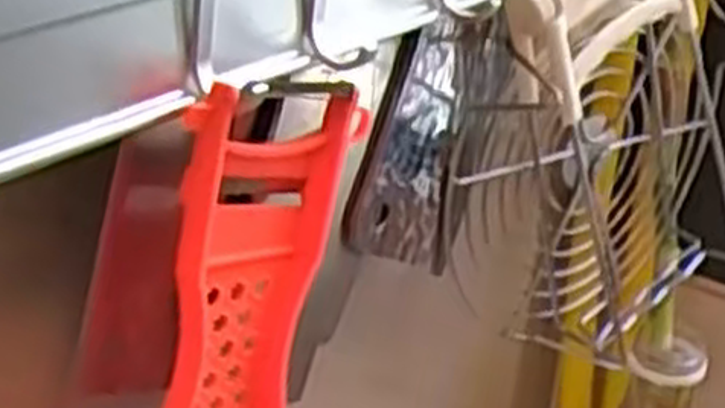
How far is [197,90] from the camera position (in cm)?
32.7

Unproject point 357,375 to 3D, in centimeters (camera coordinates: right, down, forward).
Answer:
(-0.3, 8.1, 55.4)

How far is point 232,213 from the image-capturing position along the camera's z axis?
339 millimetres

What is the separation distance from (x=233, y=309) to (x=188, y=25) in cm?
9.0

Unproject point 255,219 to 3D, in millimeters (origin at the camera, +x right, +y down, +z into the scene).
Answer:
(-32, 5, 352)

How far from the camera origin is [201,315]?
1.121 ft

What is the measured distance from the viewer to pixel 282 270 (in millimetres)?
373

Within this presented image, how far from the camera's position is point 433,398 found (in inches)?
24.23

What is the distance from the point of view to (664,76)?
533 mm

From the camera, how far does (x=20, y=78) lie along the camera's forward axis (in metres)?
0.29

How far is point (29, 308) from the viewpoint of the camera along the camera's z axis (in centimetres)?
36.8

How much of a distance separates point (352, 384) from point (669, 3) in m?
0.23

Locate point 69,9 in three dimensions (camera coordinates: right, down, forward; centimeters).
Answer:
(-6.7, -4.4, 27.1)

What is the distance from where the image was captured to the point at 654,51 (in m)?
0.51
